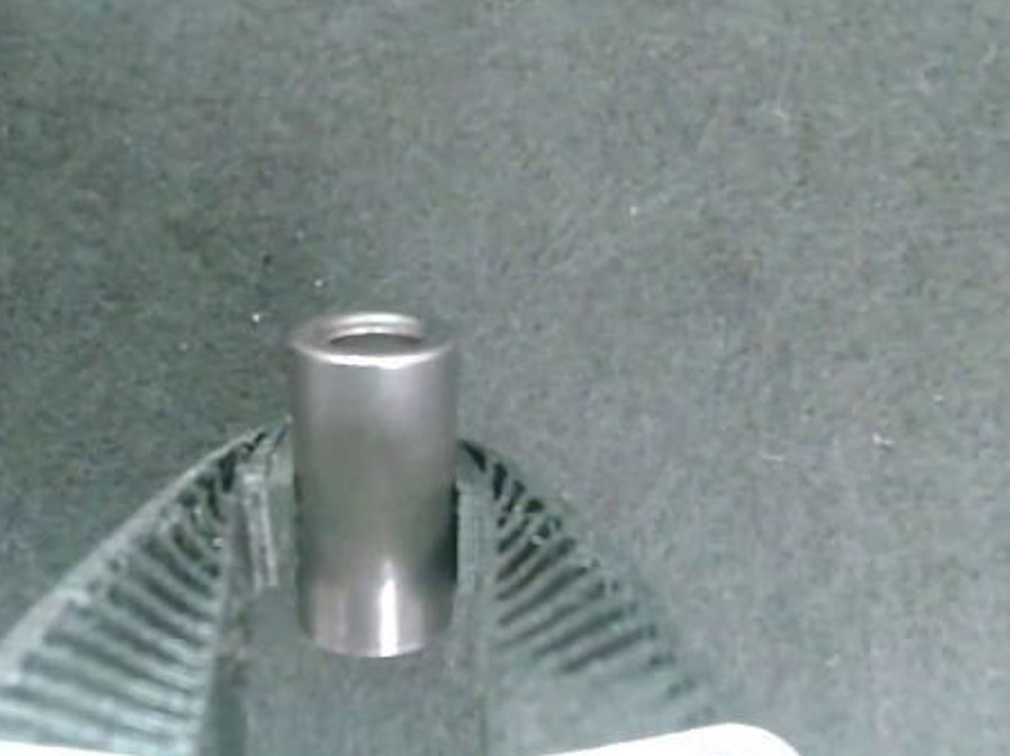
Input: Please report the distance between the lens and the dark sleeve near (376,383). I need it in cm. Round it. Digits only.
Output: 11
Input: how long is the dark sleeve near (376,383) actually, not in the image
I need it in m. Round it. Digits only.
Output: 0.04
